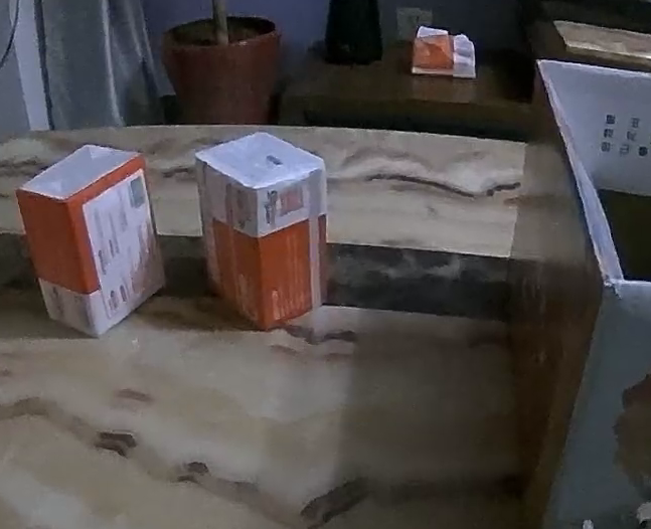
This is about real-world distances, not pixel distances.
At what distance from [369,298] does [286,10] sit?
52.16 inches

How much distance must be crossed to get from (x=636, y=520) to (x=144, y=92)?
1.557 m

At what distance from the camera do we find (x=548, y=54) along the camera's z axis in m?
1.383

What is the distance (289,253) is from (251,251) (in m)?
0.032

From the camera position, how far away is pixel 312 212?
0.596 metres

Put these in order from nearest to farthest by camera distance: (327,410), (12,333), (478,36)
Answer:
1. (327,410)
2. (12,333)
3. (478,36)

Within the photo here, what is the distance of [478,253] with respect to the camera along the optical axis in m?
0.717

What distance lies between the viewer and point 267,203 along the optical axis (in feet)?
1.847

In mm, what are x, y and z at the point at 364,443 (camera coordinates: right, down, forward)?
(27, 124, 512)

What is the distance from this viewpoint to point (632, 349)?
310 millimetres

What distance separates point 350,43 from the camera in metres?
1.639

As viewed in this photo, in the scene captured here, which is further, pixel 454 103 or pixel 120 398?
pixel 454 103

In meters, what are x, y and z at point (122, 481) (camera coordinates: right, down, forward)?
(-0.142, 0.144, 0.487)

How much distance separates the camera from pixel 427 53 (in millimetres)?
1567

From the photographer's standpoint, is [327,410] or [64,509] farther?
[327,410]

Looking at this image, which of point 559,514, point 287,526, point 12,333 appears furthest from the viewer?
point 12,333

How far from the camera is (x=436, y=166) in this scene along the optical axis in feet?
2.902

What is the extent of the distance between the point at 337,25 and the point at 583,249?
54.99 inches

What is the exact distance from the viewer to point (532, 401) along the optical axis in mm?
453

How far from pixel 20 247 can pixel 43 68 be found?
1.022 meters

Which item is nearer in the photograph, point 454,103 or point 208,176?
point 208,176

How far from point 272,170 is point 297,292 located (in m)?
0.107

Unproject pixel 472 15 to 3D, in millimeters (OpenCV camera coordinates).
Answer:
(341, -618, 1738)
